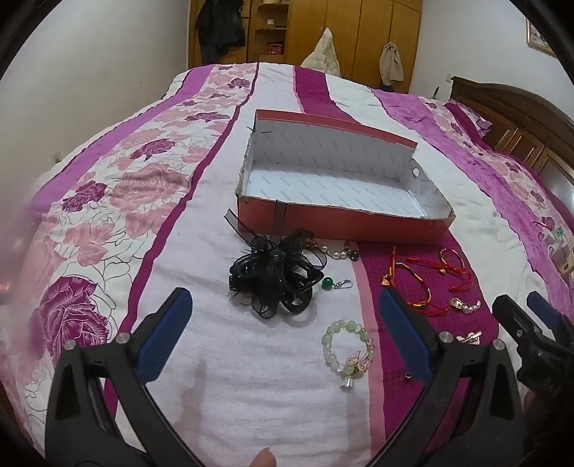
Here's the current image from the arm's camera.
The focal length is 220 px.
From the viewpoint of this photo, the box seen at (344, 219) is 0.210 meters away.
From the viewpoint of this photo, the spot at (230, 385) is 0.121 meters away.
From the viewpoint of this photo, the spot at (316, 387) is 0.126 meters away.
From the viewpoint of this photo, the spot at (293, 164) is 0.344 meters away.
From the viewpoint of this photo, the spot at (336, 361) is 0.140 meters away.
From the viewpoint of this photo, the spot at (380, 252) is 0.225 meters away.
